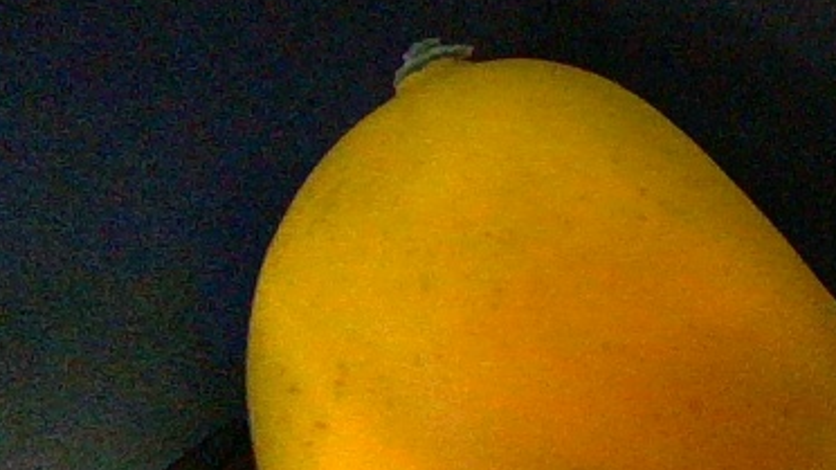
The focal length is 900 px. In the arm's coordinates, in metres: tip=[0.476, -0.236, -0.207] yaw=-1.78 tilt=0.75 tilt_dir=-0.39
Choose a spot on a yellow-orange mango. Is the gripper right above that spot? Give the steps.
Yellow-orange mango: pixel (605, 459)
Where the gripper would land: (608, 445)
Gap right in the image ≈ -0.008 m
Gap up in the image ≈ -0.001 m
Image right, in the arm's axes = (cos(yaw), sin(yaw)) = (cos(-1.78), sin(-1.78)) = (-0.208, -0.978)
Image up, in the arm's axes = (-sin(yaw), cos(yaw)) = (0.978, -0.208)
Move = gap right × image right + gap up × image up = -0.008 × (-0.208, -0.978) + (-0.001) × (0.978, -0.208) = (0.001, 0.008) m
Goal = tip + move = (0.476, -0.236) + (0.001, 0.008) = (0.477, -0.228) m
Length of the move = √(0.001² + 0.008²) = 0.008 m
Lined up (within 0.02 m)? 0.008 < 0.02, so yes
